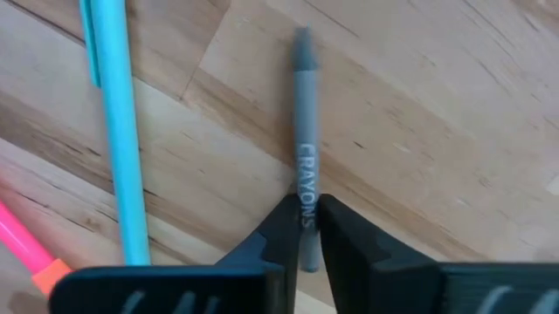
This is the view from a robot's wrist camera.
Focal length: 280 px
<question>Does the grey crayon located at [305, 148] lie beyond 200 millimetres of the camera? (yes/no)</question>
<answer>no</answer>
<question>How far away does the pink pencil located at [36, 253] sit from the point where this was shot, in mm?</question>
<answer>106 millimetres</answer>
<question>I want to know how far the light blue pen located at [113, 131] is from the spot at [359, 161]. Use mm.</question>
<answer>88 millimetres</answer>
<question>How far away from the viewer does the light blue pen located at [113, 131] sit, in mm?</question>
<answer>96 millimetres</answer>
